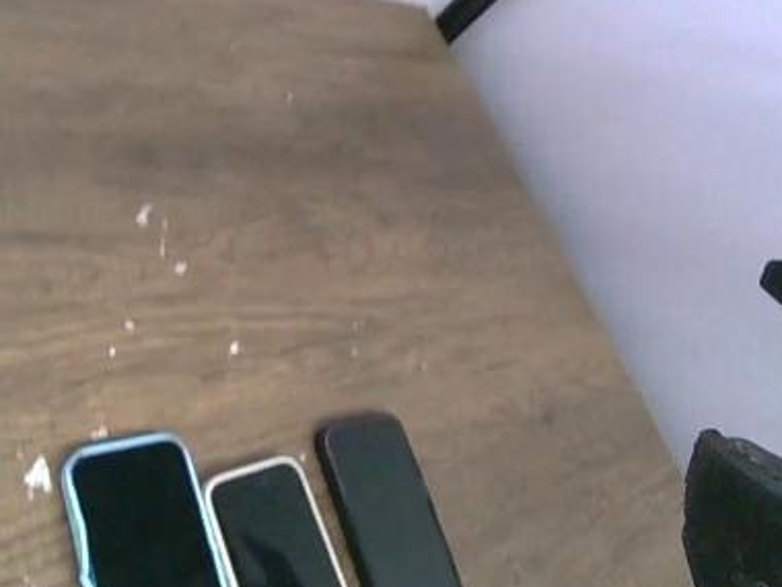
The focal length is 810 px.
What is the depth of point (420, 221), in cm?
75.6
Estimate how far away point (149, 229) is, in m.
0.565
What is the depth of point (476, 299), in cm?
74.0
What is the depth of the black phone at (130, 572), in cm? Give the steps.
Real size ≈ 7.9 cm
Edge pixels: (80, 583), (219, 553)
Size in the image = √((219 - 80)² + (583 - 553)²) = 142 px
Distance from the camera = focal length × real size / size in the image = 810 × 7.9 / 142 = 45.1 cm
